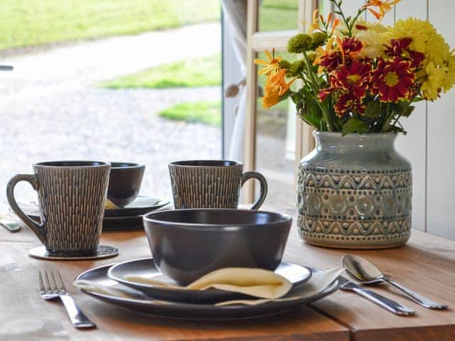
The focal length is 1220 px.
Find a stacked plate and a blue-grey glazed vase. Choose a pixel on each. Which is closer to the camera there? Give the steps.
Stacked plate: at (187, 298), depth ≈ 120.6 cm
Blue-grey glazed vase: at (354, 192), depth ≈ 161.0 cm
Depths: 120.6 < 161.0
Answer: stacked plate
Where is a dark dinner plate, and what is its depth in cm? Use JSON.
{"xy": [187, 309], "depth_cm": 118.4}
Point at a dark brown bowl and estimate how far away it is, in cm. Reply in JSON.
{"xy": [215, 240], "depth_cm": 121.4}
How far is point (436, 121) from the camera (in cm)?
203.9
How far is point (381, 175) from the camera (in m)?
1.611
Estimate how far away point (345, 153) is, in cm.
162.4
